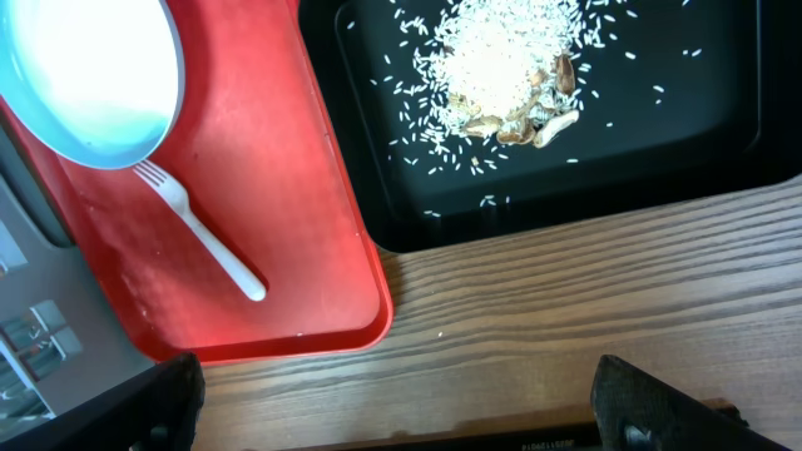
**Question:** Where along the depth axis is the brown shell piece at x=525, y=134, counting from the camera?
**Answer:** 0.279 metres

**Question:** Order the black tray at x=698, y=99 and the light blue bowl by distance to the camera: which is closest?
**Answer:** the black tray

